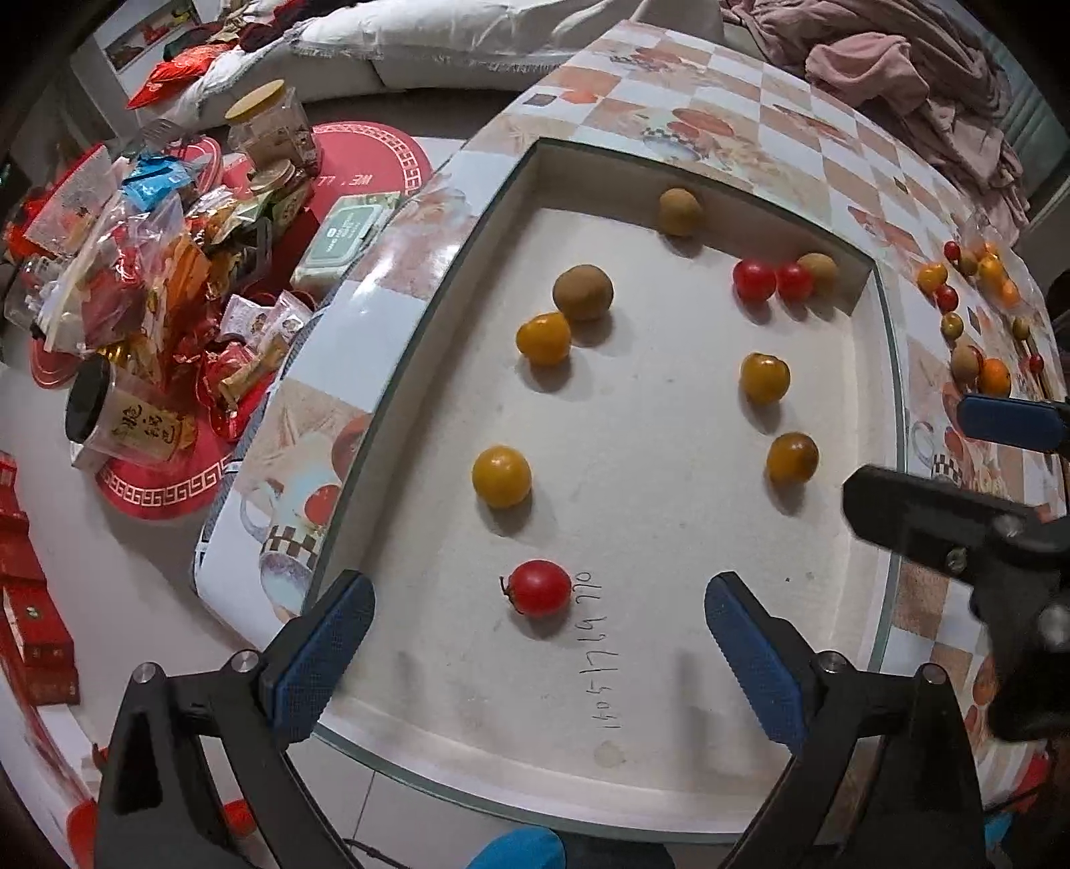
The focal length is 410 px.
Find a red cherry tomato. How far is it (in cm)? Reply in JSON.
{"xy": [536, 589], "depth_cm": 12.9}
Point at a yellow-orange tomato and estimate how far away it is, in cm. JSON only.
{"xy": [544, 339], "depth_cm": 15.4}
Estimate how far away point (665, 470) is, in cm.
15.7
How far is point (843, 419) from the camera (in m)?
0.166
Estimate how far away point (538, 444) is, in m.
0.160
